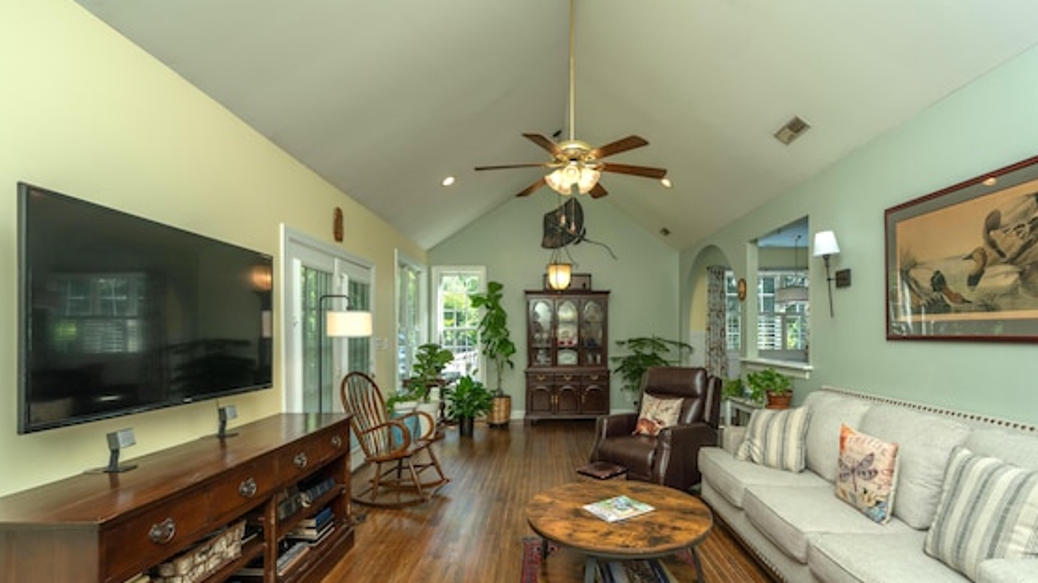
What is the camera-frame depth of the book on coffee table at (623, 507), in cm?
249.2
